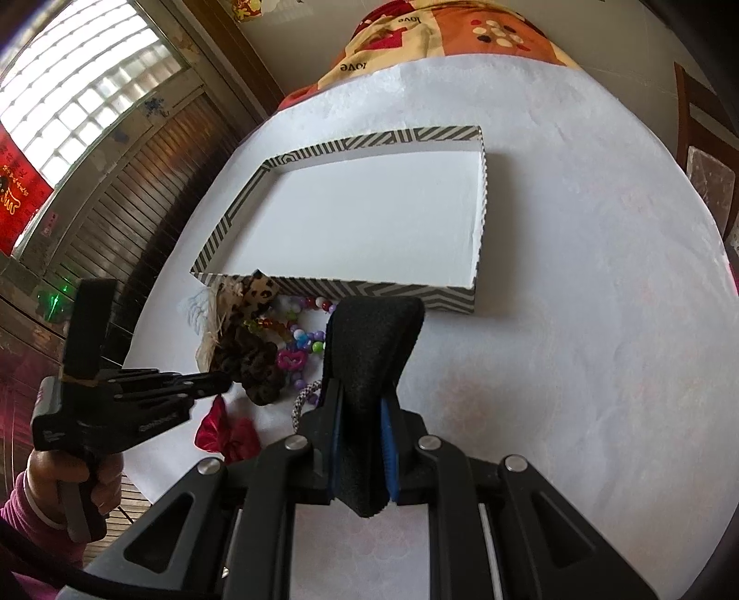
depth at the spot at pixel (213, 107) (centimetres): 55.4
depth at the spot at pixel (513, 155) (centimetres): 25.7
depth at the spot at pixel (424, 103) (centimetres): 33.4
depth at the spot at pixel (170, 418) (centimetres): 13.9
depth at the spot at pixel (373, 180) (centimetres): 31.4
